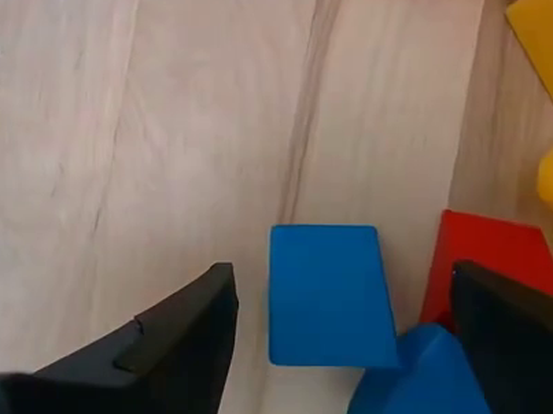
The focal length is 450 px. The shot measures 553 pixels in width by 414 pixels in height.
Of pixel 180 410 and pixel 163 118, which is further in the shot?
pixel 163 118

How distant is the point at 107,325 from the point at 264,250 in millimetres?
44

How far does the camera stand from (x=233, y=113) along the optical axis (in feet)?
0.36

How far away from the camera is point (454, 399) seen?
0.314ft

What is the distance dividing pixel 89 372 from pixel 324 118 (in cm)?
7.7

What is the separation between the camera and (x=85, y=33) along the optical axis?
0.356 ft

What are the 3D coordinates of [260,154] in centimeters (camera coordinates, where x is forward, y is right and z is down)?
(11.1, -0.4, -1.3)

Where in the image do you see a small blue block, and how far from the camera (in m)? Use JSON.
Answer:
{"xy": [325, 294], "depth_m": 0.097}

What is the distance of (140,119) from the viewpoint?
0.11 metres

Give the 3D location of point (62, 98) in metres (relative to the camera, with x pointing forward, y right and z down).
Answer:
(0.110, -0.051, -0.026)

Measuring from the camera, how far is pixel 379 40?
0.11m

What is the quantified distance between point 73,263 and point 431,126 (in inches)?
3.78

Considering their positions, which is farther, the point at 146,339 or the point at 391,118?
the point at 391,118

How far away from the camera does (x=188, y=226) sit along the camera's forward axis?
11.2 cm

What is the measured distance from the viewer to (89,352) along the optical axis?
0.06 m

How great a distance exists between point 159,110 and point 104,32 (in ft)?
0.07

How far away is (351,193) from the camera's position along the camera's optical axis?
0.11 m
